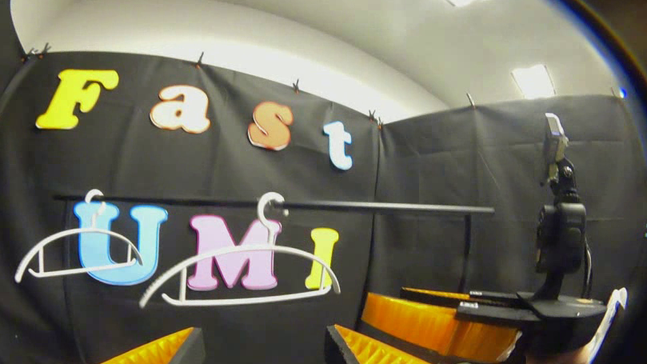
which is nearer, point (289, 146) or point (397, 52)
point (289, 146)
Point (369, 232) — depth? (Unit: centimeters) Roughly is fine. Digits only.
125
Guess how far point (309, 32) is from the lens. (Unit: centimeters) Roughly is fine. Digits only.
199
